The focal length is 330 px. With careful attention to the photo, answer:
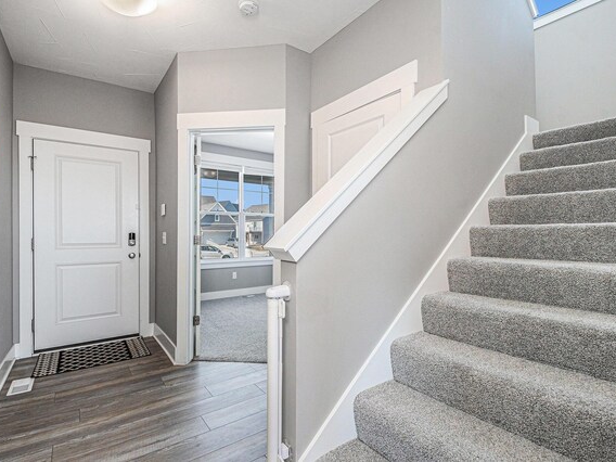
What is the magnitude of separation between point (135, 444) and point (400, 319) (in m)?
1.51

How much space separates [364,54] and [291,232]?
174 cm

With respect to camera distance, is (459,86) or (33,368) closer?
(459,86)

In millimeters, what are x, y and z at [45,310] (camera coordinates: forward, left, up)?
(2956, 2395, -725)

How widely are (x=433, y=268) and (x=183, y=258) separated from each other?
1963 mm

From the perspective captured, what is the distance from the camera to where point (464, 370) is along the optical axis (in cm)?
125

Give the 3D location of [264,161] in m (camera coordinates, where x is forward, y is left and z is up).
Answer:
(5.99, 0.80, 1.27)

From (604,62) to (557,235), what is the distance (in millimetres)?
2520

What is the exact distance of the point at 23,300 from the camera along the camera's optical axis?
2857mm

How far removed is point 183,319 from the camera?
275 cm

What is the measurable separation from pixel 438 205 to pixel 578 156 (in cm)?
105

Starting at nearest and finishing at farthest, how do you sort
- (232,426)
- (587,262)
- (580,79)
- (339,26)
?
(587,262) → (232,426) → (339,26) → (580,79)

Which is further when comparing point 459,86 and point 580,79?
point 580,79

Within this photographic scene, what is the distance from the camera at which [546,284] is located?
1437 millimetres

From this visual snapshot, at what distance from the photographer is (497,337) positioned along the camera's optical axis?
1371 mm

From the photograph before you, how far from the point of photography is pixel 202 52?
275 cm

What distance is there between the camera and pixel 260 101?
2.71m

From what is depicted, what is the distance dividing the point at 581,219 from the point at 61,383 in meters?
3.45

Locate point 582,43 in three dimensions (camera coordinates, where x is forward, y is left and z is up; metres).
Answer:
(3.15, -2.53, 1.73)

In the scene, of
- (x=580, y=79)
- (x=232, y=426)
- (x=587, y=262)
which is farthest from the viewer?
(x=580, y=79)

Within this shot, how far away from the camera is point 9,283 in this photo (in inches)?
105

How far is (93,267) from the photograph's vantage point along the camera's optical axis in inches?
125

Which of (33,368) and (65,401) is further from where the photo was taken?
(33,368)
